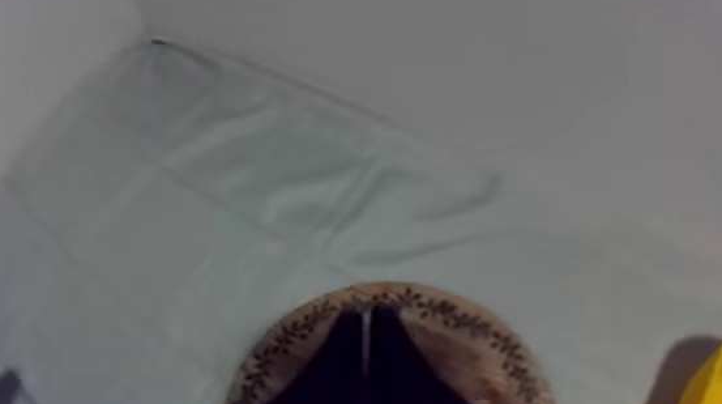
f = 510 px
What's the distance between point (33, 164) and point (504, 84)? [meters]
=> Around 0.639 meters.
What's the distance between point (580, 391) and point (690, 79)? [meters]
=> Around 0.304 meters.
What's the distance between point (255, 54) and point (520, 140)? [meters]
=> Around 0.362 meters.
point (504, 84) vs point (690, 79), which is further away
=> It would be point (504, 84).
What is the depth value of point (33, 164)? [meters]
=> Somewhere near 0.627 meters.
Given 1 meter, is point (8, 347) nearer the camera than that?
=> Yes.
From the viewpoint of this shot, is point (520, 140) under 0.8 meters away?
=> Yes.
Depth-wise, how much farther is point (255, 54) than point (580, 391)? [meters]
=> Looks like 0.225 meters.
